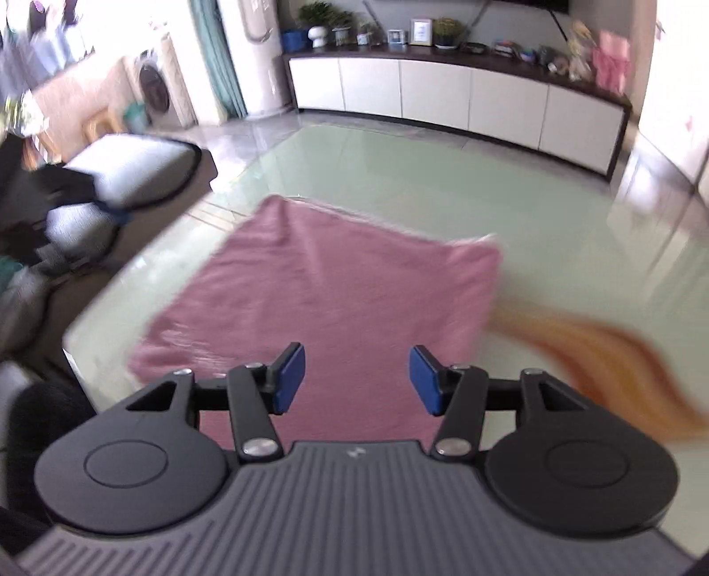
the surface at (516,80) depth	1.2 meters
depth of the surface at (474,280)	0.4 meters
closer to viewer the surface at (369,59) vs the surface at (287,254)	the surface at (287,254)
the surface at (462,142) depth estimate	1.7 meters
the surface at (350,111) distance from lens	1.9 meters
